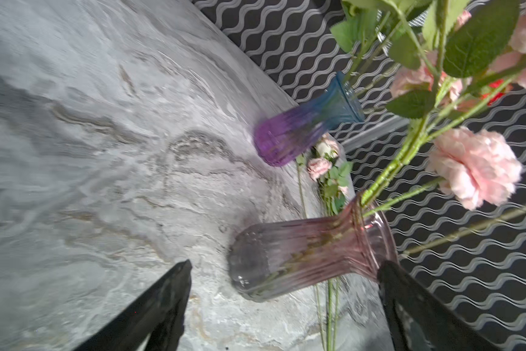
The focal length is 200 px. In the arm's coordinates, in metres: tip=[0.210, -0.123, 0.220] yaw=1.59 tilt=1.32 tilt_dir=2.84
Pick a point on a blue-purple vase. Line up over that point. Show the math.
Blue-purple vase: pixel (302, 125)
Where the gripper would land: (121, 307)
Gap right in the picture ≈ 0.152 m
Gap up in the picture ≈ 0.289 m
Picture right, in the arm's axes = (cos(yaw), sin(yaw)) = (cos(1.59), sin(1.59)) = (-0.019, 1.000)
Picture up, in the arm's axes = (-sin(yaw), cos(yaw)) = (-1.000, -0.019)
Move = gap right × picture right + gap up × picture up = 0.152 × (-0.019, 1.000) + 0.289 × (-1.000, -0.019) = (-0.292, 0.147) m
New position = tip + move = (0.210, -0.123) + (-0.292, 0.147) = (-0.082, 0.024) m
Distance to move = √((-0.292)² + 0.147²) = 0.327 m
Lined up already (within 0.02 m)? 0.327 ≥ 0.02, so no
